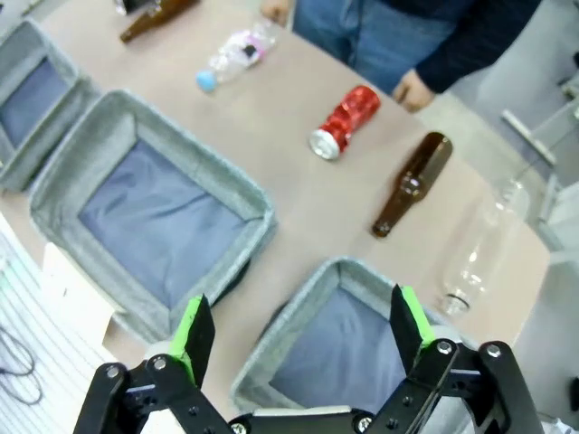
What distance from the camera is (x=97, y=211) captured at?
1.410 feet

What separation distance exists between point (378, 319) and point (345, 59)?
57.3 cm

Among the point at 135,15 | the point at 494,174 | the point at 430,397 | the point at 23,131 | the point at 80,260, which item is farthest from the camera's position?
the point at 494,174

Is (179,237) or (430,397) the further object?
(179,237)

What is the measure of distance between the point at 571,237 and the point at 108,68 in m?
2.20

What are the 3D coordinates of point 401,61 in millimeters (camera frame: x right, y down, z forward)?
(227, -330, 590)

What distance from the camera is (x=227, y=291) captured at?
0.41 meters

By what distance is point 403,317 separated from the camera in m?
0.12

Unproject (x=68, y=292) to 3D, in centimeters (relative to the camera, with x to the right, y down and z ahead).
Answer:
(-27.7, 8.5, 34.4)

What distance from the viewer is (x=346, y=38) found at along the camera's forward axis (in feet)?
2.04

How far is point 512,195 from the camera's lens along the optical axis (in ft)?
1.69

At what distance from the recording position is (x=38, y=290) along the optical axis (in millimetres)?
512

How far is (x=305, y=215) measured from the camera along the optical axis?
466 mm

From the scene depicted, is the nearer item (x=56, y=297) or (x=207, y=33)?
(x=56, y=297)

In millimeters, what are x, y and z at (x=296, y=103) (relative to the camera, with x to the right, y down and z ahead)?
(11, -195, 509)

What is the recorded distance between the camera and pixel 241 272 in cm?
43.0

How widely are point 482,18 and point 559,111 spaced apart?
67.23 inches

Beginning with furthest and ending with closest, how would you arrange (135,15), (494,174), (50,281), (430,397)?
(494,174) > (135,15) > (50,281) > (430,397)

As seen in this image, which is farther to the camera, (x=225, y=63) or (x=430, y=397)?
(x=225, y=63)

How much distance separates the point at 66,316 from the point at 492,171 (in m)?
1.95

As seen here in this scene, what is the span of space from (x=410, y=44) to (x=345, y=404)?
0.63m

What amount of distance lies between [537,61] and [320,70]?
1.73 meters

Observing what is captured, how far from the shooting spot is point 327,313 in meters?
0.43
